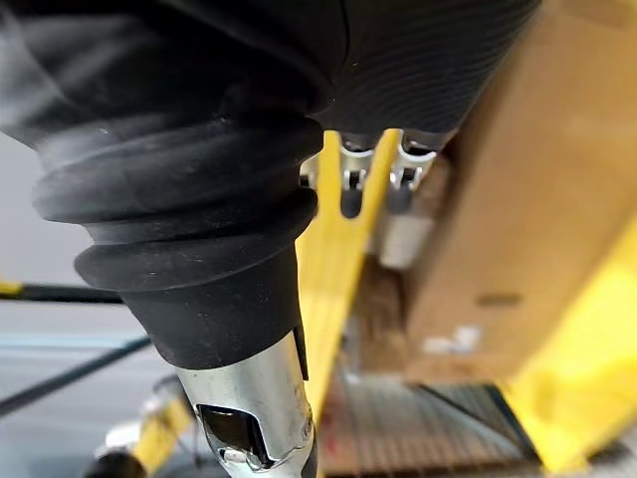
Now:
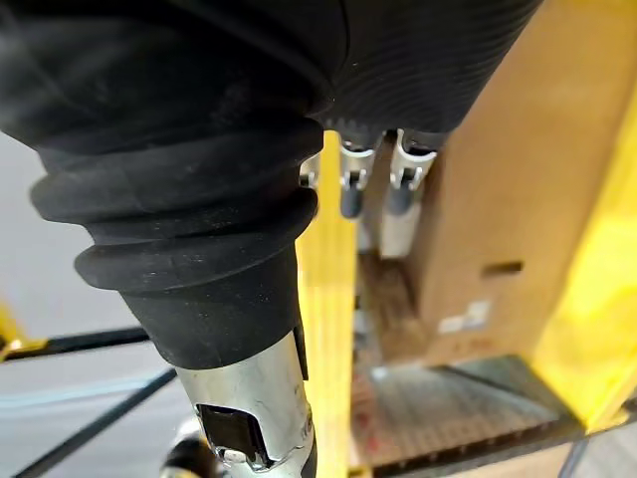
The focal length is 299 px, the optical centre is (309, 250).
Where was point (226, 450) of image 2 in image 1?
on the gripper
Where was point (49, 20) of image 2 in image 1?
on the gripper
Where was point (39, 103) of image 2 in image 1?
on the gripper
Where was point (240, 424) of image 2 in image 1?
on the gripper
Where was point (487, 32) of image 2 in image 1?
on the gripper
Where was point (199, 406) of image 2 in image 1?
on the gripper
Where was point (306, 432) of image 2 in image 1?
on the gripper
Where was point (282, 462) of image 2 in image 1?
on the gripper
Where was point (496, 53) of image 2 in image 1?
on the gripper
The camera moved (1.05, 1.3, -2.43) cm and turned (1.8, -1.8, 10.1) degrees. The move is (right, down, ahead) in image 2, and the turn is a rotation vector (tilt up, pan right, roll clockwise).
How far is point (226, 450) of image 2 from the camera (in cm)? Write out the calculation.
Same point in image 1: it moves with the camera, so can't triangulate
Estimated depth ~ 9.2 cm
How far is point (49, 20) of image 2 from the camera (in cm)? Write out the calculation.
Same point in image 1: it moves with the camera, so can't triangulate
Estimated depth ~ 3.7 cm
